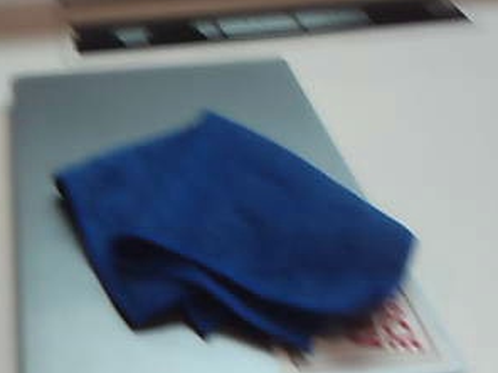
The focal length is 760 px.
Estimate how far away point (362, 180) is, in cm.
54.2
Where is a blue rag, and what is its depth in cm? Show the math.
Pixel: (211, 229)
Endpoints: (108, 291), (346, 189)
Apparent span = sqrt((346 - 108)^2 + (291 - 189)^2) = 259 px
Real span ≈ 15.6 cm
Depth = focal length * real span / apparent span = 760 * 15.6 / 259 = 45.8 cm
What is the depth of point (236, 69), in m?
0.621
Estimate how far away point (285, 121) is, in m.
0.564
